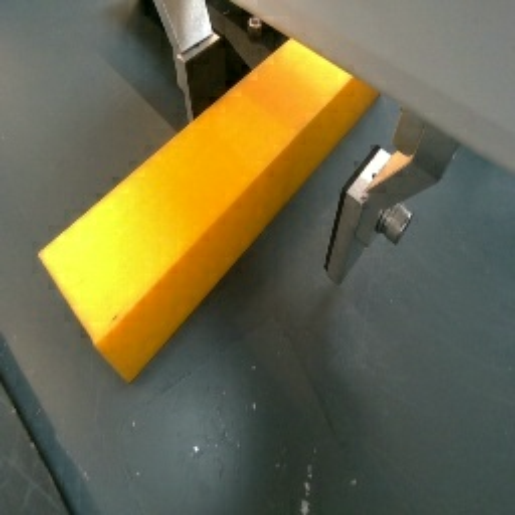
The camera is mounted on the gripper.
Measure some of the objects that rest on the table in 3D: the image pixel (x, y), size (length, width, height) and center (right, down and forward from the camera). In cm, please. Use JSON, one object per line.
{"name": "yellow rectangular block", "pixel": [139, 262], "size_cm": [17.1, 3.8, 3.7], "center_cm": [-0.5, -3.2, 15.3]}

